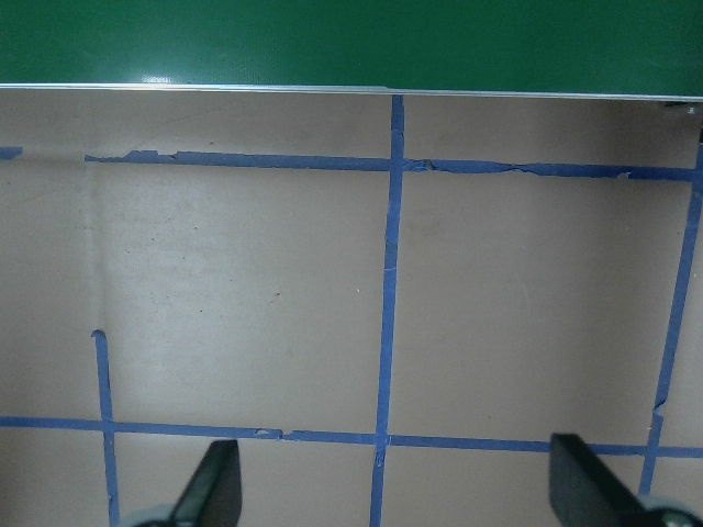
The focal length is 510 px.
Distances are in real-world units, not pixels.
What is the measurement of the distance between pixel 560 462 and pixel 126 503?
467mm

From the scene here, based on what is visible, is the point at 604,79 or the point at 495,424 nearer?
the point at 604,79

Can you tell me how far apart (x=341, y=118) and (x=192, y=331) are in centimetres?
21.8

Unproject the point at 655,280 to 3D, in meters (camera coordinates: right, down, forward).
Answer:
(0.247, 0.014, 0.419)

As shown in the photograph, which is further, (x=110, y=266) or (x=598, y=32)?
(x=110, y=266)

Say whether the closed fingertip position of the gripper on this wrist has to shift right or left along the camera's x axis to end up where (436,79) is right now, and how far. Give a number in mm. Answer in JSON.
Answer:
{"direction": "right", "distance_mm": 40}

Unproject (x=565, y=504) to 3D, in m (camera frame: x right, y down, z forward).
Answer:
(0.055, 0.063, 0.133)

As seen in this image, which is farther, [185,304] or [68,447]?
[68,447]

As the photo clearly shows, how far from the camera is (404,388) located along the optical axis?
445mm

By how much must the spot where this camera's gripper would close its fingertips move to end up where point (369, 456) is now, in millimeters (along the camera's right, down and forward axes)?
(2, 116, 300)

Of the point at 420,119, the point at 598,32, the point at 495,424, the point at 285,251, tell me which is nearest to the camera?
the point at 598,32

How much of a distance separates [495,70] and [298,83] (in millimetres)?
124

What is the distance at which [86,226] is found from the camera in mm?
422

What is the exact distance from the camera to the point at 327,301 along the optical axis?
16.95 inches

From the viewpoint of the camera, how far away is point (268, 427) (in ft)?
1.50

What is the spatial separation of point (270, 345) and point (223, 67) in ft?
0.75

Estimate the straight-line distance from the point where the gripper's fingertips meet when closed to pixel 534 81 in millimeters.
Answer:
256

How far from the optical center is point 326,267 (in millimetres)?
424

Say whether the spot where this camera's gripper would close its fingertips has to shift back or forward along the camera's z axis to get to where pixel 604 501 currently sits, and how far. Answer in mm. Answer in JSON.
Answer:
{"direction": "back", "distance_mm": 48}

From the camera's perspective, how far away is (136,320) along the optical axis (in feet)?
1.44

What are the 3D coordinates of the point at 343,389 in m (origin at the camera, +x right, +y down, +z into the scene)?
(-0.009, 0.110, 0.447)

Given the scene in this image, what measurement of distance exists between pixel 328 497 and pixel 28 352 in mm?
298

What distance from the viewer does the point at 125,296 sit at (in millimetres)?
434

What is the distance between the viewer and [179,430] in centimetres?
46.0

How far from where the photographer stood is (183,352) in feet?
1.46

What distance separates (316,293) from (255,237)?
2.71 inches

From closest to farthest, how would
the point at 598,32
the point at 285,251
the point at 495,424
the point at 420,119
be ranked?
the point at 598,32 → the point at 420,119 → the point at 285,251 → the point at 495,424
